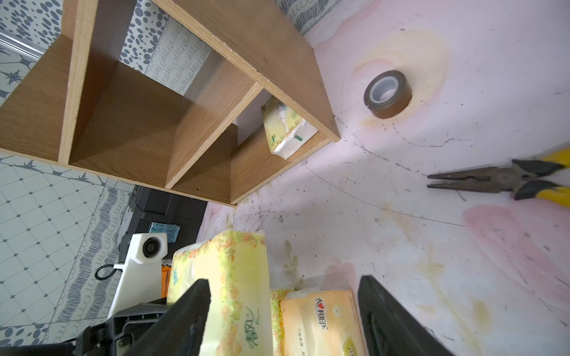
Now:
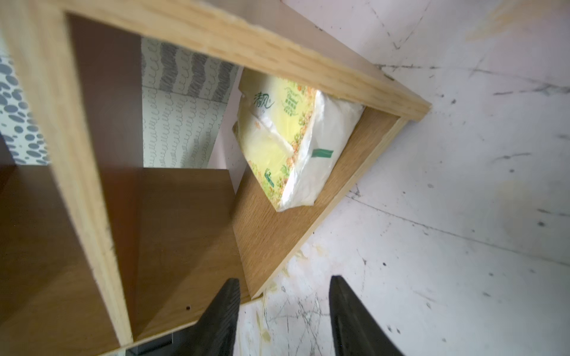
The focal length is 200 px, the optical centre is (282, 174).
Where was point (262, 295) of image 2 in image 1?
[236, 204]
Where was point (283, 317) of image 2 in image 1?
[246, 215]
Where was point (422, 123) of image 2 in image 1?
[336, 144]
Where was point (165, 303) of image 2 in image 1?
[187, 181]
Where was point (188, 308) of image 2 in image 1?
[197, 189]
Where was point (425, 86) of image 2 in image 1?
[342, 131]
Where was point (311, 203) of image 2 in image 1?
[286, 158]
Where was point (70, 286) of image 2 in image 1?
[143, 147]
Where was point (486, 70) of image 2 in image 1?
[355, 135]
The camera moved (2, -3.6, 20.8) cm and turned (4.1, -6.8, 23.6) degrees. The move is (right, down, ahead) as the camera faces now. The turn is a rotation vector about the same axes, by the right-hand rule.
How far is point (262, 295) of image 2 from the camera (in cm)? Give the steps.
Match in image 1: (236, 204)
Lens distortion: small, but non-square pixels can throw off triangulation
Depth ≈ 30.9 cm
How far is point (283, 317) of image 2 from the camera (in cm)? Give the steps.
Match in image 1: (246, 215)
Lens distortion: small, but non-square pixels can throw off triangulation
Depth ≈ 26.2 cm
